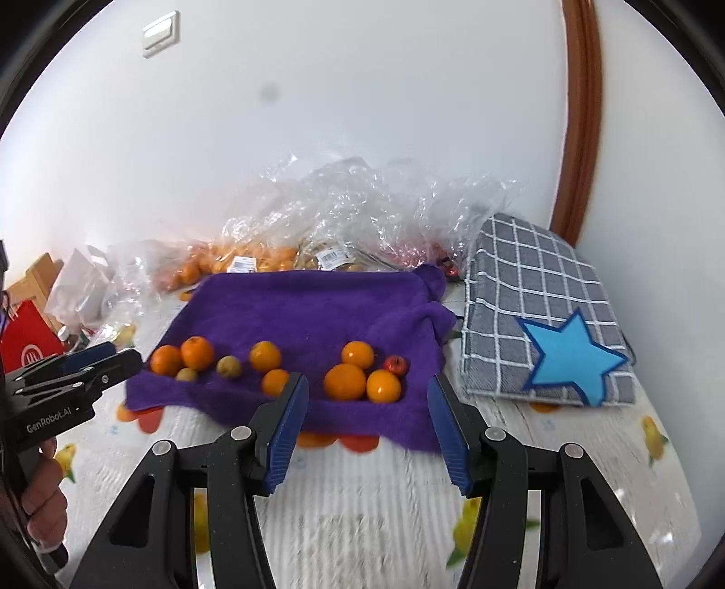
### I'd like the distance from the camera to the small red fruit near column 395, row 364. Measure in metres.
0.274 m

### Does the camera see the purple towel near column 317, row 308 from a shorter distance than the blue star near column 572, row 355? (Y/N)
N

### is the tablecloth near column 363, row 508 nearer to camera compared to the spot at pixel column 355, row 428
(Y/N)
Y

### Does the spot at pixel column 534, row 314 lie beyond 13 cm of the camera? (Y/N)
Y

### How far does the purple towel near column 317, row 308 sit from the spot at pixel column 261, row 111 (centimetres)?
36.5 cm

